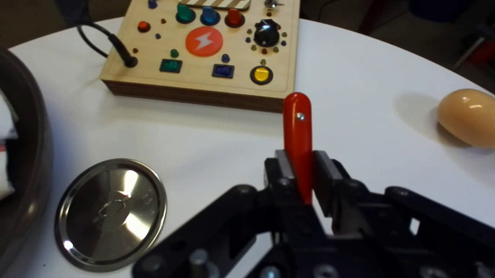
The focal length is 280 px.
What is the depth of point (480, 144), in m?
0.26
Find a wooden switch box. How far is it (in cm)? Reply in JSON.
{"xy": [200, 86], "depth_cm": 28.8}
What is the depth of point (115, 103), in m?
0.32
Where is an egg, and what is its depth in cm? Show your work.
Position in the image: (469, 117)
Edges: (465, 88), (465, 143)
Span in pixels = 143 - 88 = 55 px
Physical span ≈ 5.1 cm
Depth = focal length * physical span / span in pixels = 280 * 5.1 / 55 = 26.0 cm
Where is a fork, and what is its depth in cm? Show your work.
Position in the image: (297, 127)
Edges: (284, 148), (312, 147)
Span in pixels = sqrt((312 - 284)^2 + (148 - 147)^2) = 28 px
Physical span ≈ 1.6 cm
Depth = focal length * physical span / span in pixels = 280 * 1.6 / 28 = 16.0 cm
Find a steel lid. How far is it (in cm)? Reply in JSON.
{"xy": [112, 214], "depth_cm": 26.2}
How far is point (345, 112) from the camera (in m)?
0.30
